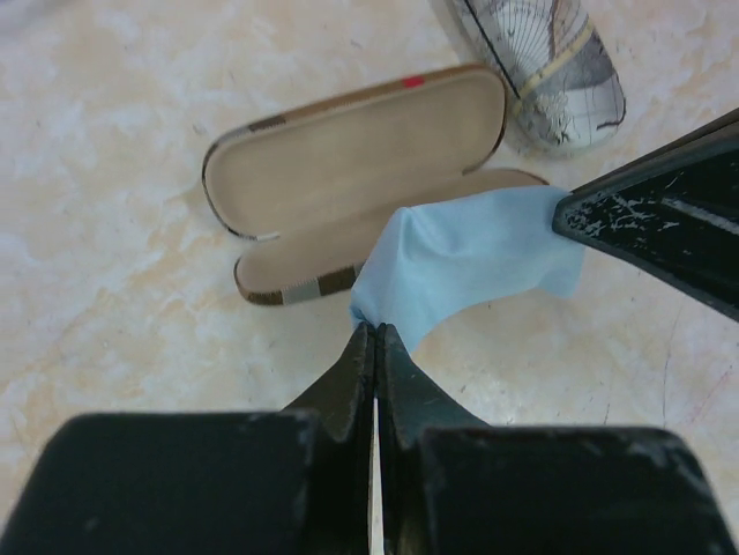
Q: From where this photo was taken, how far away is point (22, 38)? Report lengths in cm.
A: Roughly 24.4 cm
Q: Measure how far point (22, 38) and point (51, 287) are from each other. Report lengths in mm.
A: Roughly 139 mm
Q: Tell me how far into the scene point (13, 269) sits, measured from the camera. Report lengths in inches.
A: Roughly 8.9 in
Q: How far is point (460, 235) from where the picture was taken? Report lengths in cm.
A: Roughly 16.0 cm
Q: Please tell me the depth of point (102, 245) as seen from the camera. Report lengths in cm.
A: Roughly 23.3 cm
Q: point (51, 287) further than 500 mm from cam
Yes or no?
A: No
